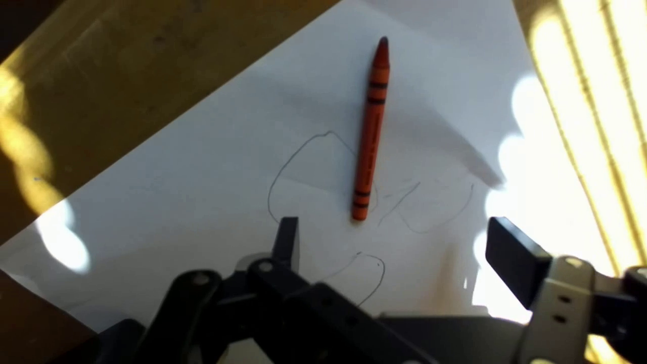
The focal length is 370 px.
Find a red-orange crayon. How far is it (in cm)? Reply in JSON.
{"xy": [370, 136], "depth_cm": 16.6}
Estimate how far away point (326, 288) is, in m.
0.098
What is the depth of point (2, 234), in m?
0.192
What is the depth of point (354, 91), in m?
0.161
